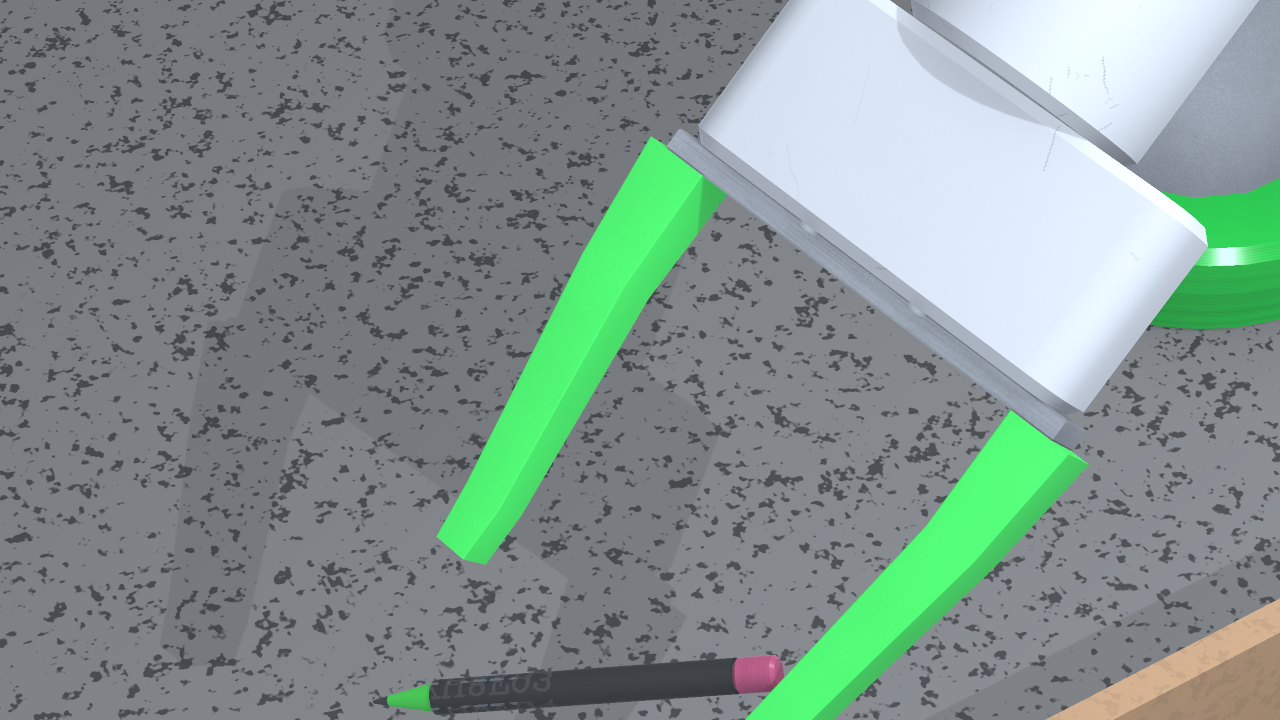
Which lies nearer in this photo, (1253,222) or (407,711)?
(407,711)

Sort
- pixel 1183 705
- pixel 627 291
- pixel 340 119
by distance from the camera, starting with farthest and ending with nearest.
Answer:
pixel 340 119, pixel 627 291, pixel 1183 705

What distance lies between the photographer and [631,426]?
3.292ft

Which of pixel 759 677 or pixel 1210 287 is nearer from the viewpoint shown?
pixel 759 677

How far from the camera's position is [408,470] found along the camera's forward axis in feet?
3.245

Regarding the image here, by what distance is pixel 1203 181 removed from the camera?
3.366ft

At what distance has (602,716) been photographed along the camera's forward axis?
916 mm

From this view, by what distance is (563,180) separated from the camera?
109.2 cm

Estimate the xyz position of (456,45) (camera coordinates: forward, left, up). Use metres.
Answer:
(1.147, 0.066, 0.113)

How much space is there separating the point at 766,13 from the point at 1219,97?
0.700 feet

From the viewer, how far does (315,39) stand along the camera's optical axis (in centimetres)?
115.0

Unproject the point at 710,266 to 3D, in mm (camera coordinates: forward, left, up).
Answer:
(1059, -23, 31)

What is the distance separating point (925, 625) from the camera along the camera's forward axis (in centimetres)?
74.4

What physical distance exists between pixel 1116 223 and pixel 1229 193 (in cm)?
32.1

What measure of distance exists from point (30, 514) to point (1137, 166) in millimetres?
368

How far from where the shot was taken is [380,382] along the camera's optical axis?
3.340ft

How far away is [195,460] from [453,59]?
216mm
